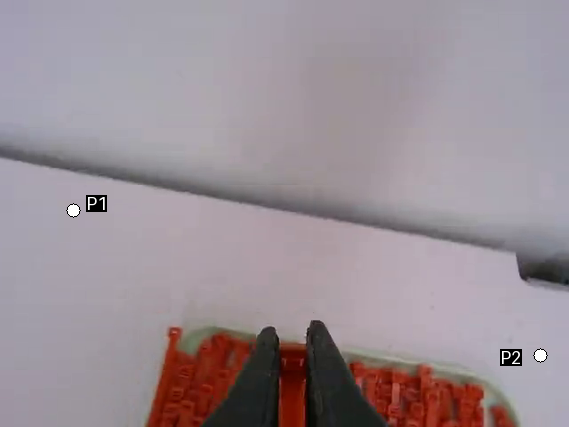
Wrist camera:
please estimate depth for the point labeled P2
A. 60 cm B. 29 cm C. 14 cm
B
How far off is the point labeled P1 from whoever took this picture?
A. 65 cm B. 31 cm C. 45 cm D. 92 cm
B
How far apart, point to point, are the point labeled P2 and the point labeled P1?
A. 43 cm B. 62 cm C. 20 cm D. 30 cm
A
